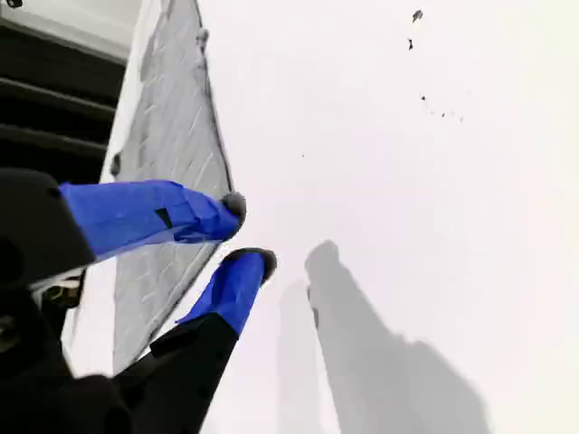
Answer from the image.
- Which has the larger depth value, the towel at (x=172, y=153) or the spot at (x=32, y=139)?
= spot at (x=32, y=139)
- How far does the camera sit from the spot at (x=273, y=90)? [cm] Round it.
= 21
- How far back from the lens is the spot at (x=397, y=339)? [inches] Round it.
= 5
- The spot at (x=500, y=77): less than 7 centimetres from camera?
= Nope.
